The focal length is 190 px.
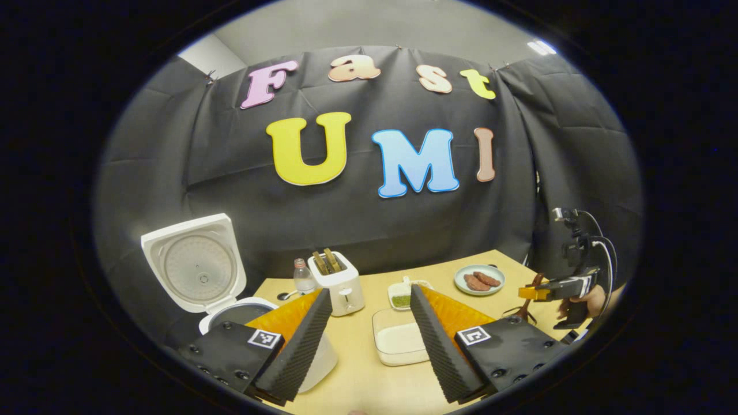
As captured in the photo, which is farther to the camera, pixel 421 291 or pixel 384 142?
pixel 384 142

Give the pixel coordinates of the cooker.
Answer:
(230,314)

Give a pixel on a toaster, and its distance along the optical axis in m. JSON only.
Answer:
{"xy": [340, 285], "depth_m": 0.504}

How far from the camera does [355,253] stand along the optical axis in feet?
2.617

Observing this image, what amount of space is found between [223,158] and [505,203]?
1.489 metres

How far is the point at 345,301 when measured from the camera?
51.9cm

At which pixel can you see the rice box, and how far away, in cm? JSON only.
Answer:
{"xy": [398, 343], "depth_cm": 36.6}

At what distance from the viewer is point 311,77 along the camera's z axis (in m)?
0.610

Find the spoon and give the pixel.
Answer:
(522,311)

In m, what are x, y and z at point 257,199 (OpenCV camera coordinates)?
(-0.488, -0.060, 0.699)

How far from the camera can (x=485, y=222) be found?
33.07 inches

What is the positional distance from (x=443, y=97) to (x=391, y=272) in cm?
100.2

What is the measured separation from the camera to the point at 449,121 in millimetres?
715

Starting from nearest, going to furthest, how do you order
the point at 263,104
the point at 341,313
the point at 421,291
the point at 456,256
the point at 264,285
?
the point at 421,291 < the point at 341,313 < the point at 263,104 < the point at 264,285 < the point at 456,256

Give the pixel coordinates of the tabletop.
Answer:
(369, 386)

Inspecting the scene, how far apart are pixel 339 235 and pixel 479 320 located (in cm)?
72.6

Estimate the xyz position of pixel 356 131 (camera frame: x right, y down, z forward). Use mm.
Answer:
(-53, -375, 693)

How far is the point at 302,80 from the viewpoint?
23.95 inches

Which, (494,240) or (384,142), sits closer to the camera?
(384,142)

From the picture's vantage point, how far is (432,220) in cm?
80.3

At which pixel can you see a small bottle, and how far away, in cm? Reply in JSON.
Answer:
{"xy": [301, 276], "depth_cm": 53.6}

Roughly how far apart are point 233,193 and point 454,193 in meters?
1.026

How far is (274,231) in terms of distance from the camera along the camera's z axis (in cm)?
73.7
